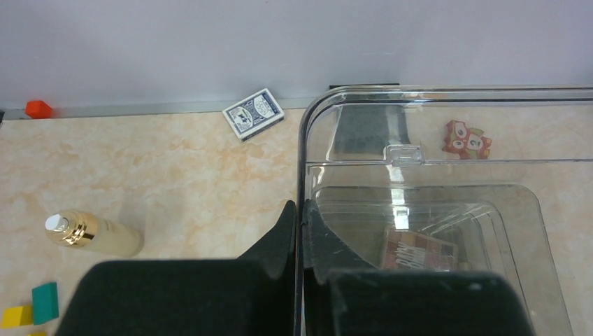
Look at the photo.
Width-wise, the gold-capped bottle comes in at 0.042 m.
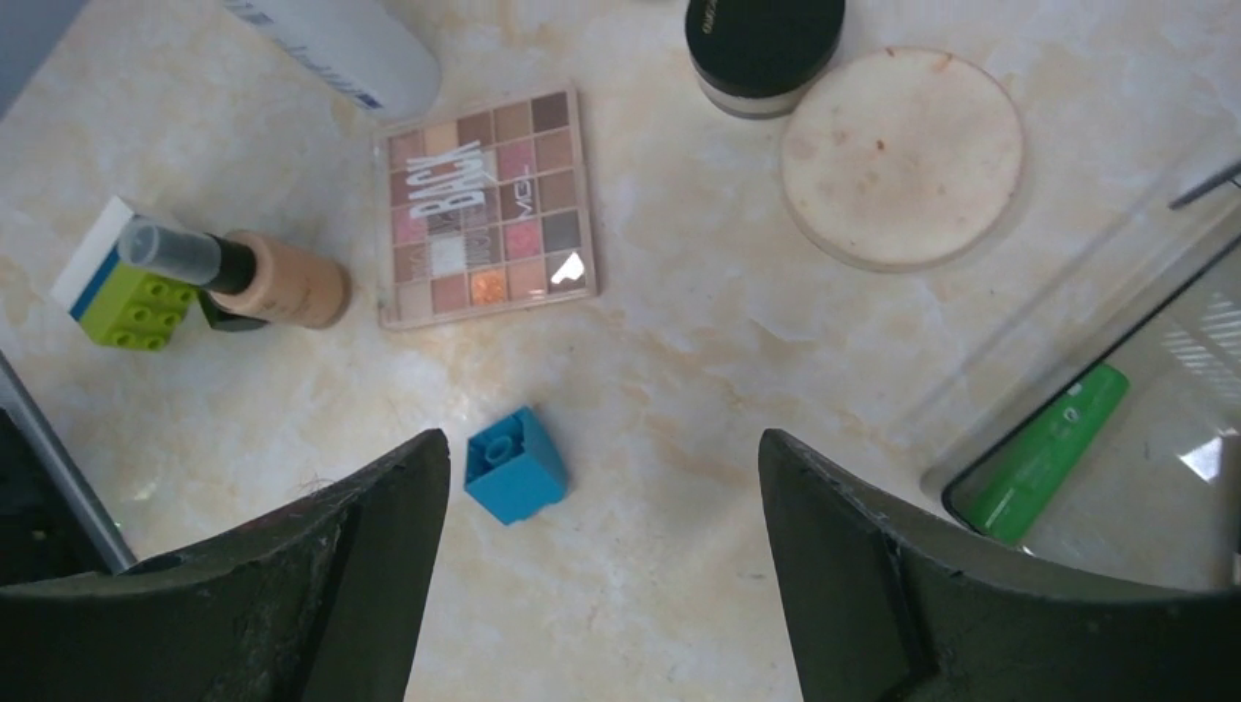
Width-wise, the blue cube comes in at 0.039 m.
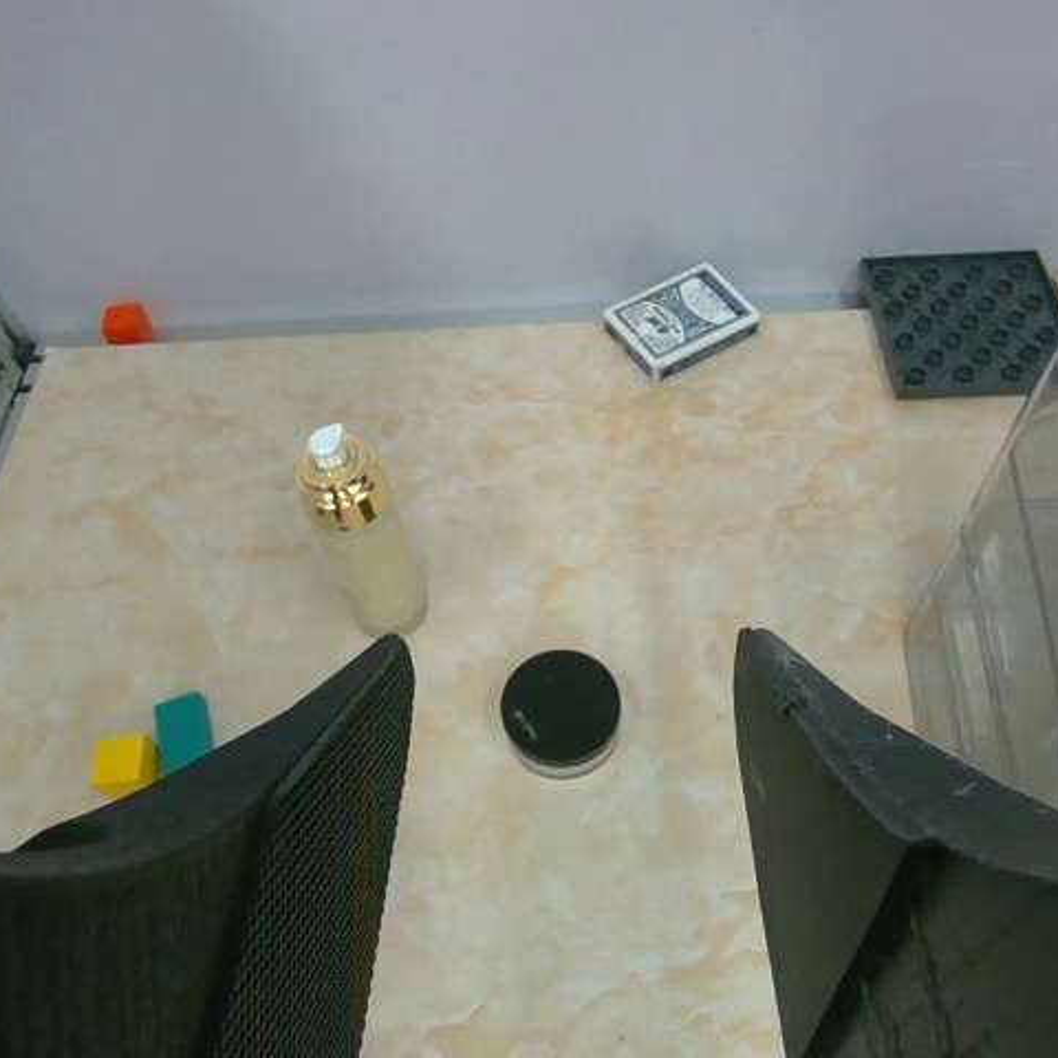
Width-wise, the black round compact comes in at 0.060 m.
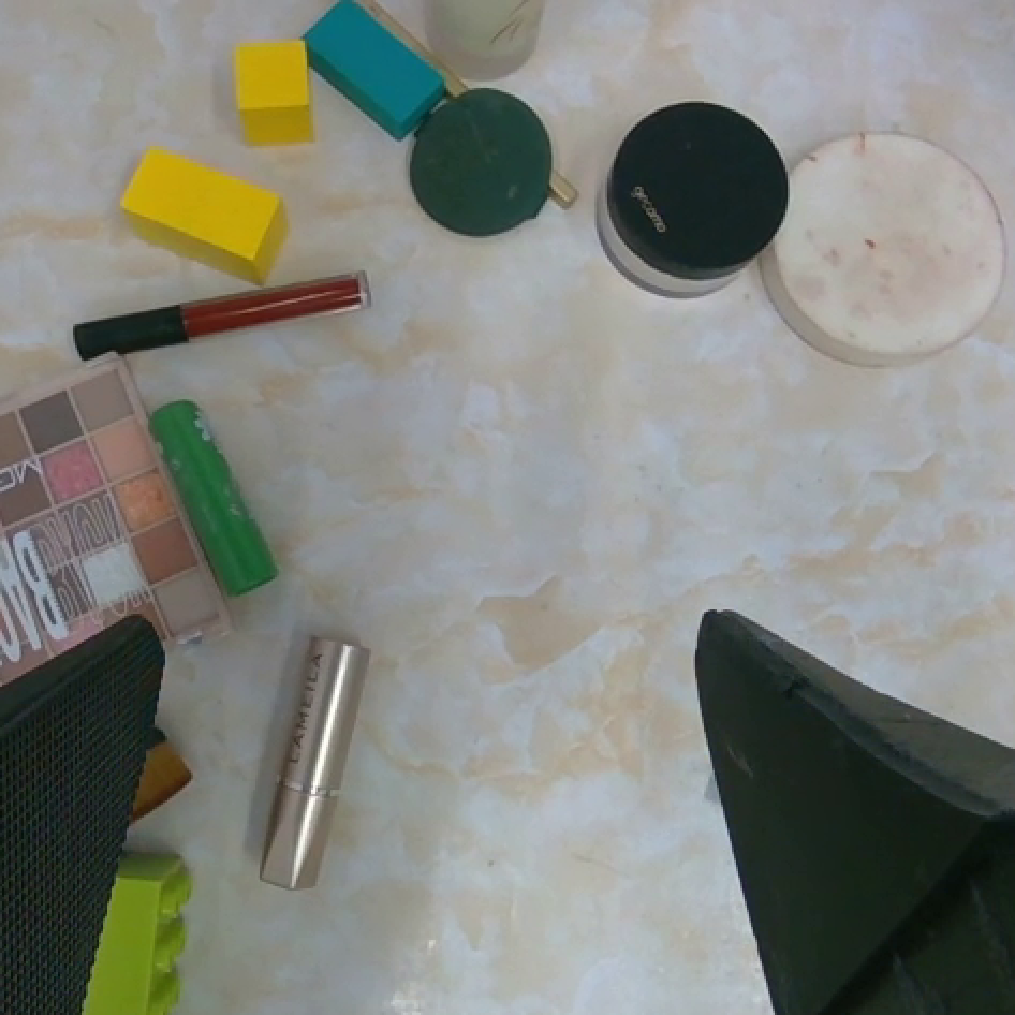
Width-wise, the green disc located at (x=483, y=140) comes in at 0.051 m.
